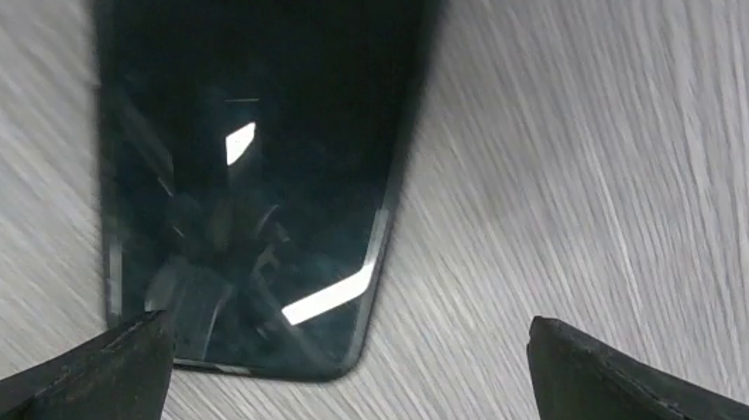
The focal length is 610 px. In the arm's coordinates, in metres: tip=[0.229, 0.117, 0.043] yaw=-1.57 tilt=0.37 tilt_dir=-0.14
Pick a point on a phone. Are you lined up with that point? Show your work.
Phone: pixel (261, 21)
Spot straight below the gripper: (343, 283)
Error right in the image: about -0.018 m
Error up in the image: about 0.068 m
Image right, in the arm's axes = (cos(yaw), sin(yaw)) = (cos(-1.57), sin(-1.57)) = (0.001, -1.000)
Image up, in the arm's axes = (-sin(yaw), cos(yaw)) = (1.000, 0.001)
Move = error right * image right + error up * image up = -0.018 * (0.001, -1.000) + 0.068 * (1.000, 0.001) = (0.068, 0.018) m
Target = tip + move = (0.229, 0.117) + (0.068, 0.018) = (0.297, 0.135) m
Length of the move = sqrt(0.068^2 + 0.018^2) = 0.070 m
Lined up (within 0.02 m)? 0.070 >= 0.02, so no
